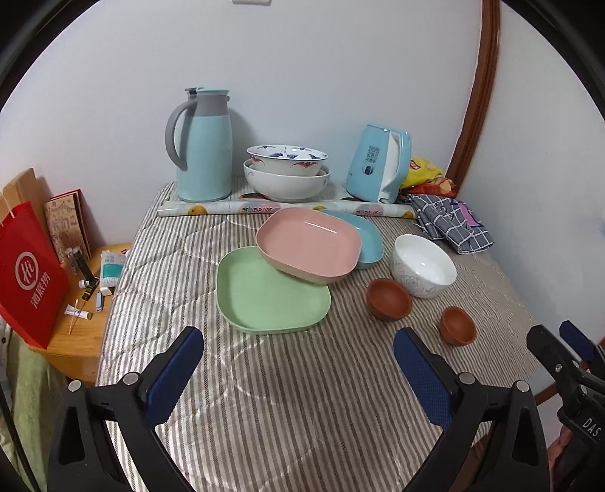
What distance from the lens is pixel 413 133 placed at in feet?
1.968

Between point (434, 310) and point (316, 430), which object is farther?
point (434, 310)

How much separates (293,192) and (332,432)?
40.5cm

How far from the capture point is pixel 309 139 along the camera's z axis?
1.817ft

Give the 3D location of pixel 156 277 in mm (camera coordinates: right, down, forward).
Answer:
(-211, 22, 300)

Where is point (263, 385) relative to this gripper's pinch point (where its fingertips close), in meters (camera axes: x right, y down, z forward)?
(-0.037, 0.095, 0.091)

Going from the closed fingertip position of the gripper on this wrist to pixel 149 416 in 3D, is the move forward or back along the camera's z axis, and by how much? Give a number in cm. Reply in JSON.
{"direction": "back", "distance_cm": 7.6}

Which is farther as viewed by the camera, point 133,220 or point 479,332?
point 133,220

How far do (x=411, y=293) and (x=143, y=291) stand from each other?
40.3 centimetres

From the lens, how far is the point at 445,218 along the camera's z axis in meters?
0.502

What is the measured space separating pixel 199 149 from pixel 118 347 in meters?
0.366

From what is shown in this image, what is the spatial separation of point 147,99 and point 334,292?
23.29 inches

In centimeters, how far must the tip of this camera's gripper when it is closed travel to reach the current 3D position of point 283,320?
15.8

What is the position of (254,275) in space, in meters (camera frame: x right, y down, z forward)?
(-0.064, 0.017, 0.329)

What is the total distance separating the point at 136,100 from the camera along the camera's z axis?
34.5 cm

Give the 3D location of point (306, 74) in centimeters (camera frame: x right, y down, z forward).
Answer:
(1.8, -45.8, 42.9)

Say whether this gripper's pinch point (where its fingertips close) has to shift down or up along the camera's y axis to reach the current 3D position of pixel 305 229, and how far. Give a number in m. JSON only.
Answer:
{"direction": "up", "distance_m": 0.089}

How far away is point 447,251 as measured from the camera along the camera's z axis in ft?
1.588

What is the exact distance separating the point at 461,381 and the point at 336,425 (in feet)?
0.608

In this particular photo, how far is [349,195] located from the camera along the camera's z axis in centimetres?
59.5

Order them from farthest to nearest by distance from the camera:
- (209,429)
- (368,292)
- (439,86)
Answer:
(439,86), (368,292), (209,429)

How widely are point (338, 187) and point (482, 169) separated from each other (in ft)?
1.886

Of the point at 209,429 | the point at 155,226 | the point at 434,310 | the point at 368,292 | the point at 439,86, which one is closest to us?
the point at 209,429

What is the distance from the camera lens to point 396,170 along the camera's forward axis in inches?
19.38

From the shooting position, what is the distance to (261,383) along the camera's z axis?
222 mm

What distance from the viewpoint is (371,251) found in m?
0.403

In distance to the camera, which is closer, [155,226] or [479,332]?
[479,332]
